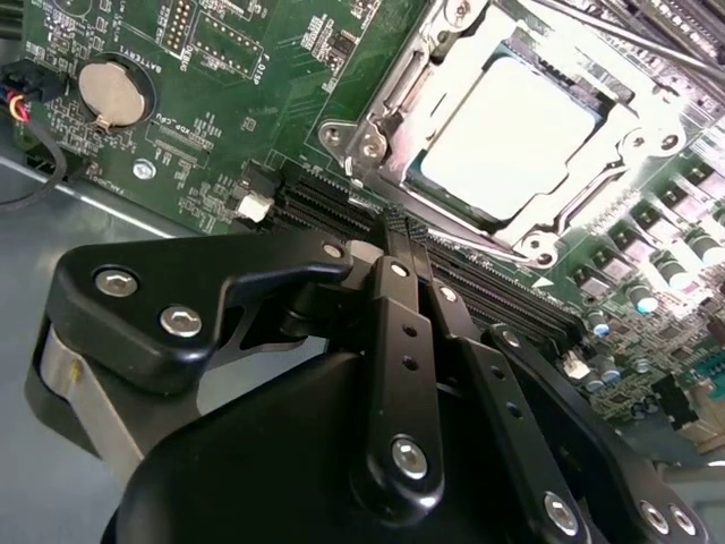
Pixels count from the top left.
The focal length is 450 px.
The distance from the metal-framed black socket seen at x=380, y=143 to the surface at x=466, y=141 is 3 cm.
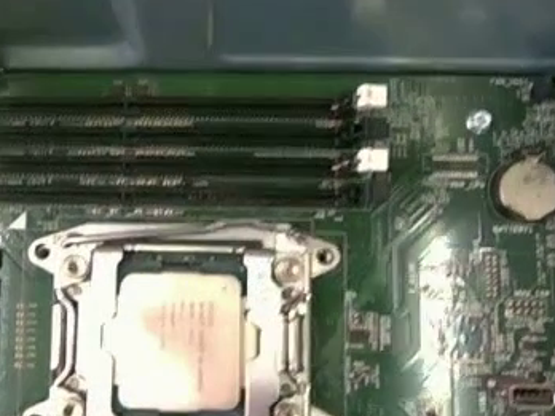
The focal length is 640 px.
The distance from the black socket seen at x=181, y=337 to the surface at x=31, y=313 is 5 cm.
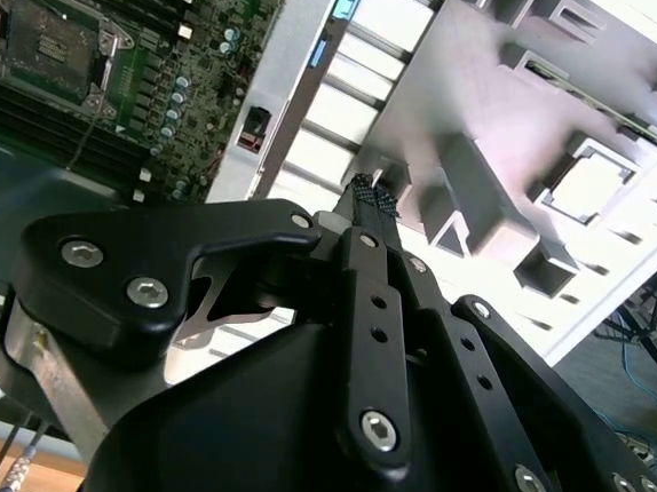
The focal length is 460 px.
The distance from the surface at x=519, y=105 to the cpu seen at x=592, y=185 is 9 cm.
